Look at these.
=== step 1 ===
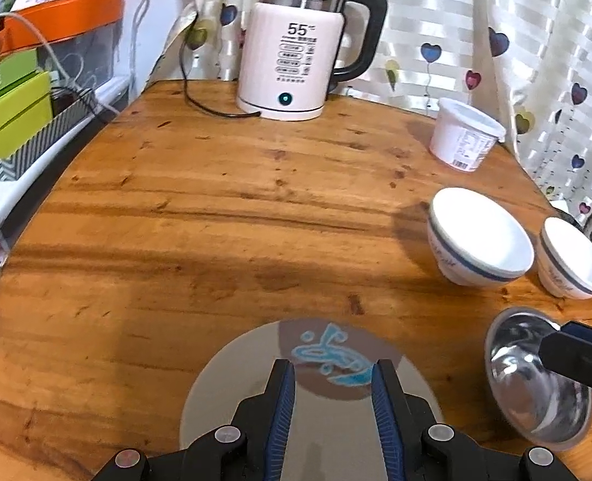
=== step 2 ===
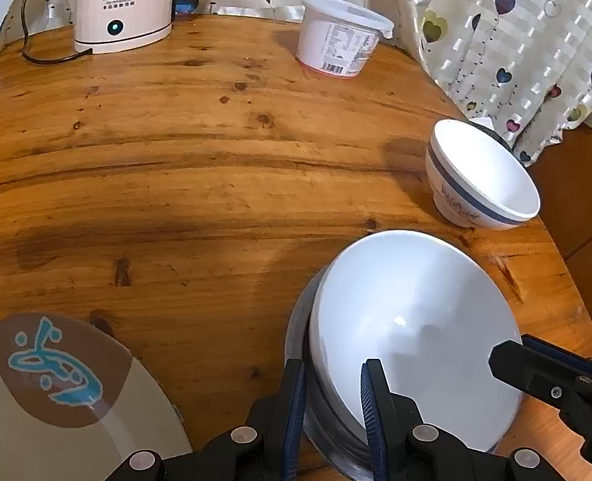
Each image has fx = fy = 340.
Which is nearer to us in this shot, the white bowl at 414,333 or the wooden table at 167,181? The white bowl
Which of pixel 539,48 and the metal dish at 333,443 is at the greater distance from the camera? Pixel 539,48
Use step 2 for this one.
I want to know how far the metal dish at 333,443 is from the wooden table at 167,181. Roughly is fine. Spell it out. Eight inches
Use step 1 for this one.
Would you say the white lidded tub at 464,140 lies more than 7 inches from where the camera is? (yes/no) Yes
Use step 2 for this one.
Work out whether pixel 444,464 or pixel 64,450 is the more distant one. Pixel 64,450
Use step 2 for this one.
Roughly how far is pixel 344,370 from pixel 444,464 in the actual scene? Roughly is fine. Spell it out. Three inches
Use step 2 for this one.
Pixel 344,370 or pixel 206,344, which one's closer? Pixel 344,370
